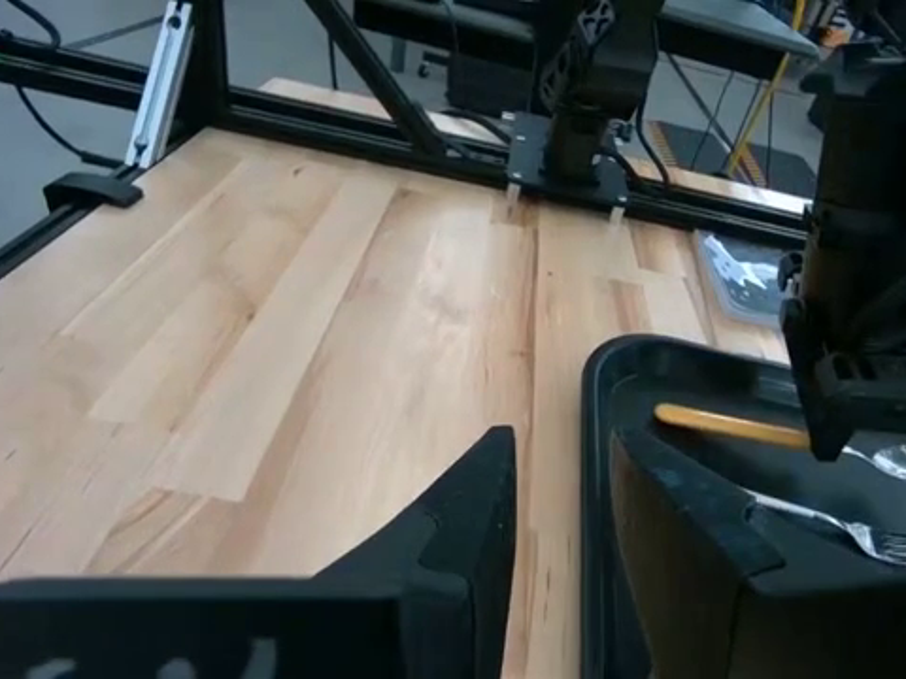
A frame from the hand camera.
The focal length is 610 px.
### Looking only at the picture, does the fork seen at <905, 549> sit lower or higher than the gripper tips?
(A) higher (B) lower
(B)

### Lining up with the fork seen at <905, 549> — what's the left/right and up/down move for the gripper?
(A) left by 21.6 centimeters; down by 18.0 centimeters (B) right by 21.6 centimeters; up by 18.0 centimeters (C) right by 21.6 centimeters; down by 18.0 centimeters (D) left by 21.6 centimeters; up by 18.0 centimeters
(C)

